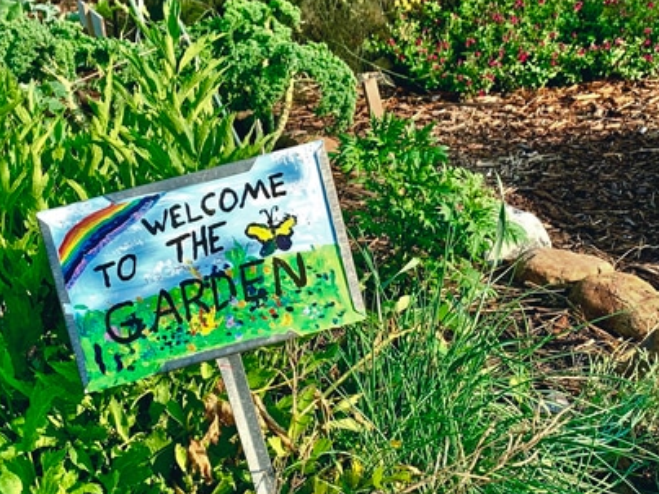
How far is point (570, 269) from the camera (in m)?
3.006
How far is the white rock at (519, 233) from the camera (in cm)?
320.9
